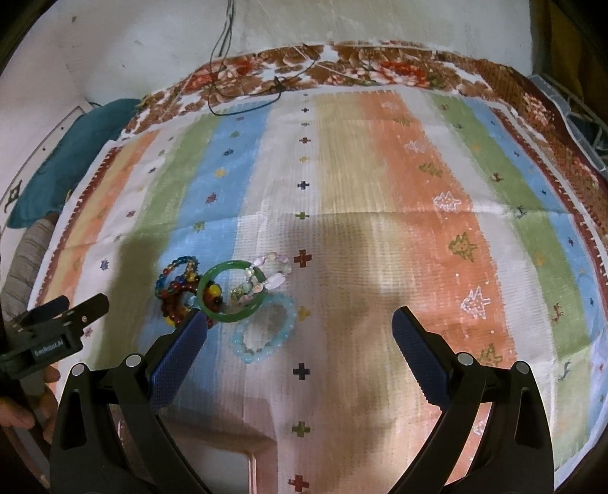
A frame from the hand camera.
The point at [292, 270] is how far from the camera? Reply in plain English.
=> Somewhere near 242 millimetres.
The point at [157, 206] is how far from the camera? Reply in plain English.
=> Somewhere near 340 millimetres.
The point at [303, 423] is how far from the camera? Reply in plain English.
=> Somewhere near 162 millimetres.
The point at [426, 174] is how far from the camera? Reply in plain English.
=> Somewhere near 294 millimetres.
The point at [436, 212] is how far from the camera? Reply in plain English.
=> Somewhere near 256 millimetres.
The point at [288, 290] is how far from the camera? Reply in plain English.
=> Somewhere near 232 millimetres.
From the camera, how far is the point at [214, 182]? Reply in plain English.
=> 345 millimetres.
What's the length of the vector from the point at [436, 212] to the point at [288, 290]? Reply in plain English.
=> Close to 202 millimetres.
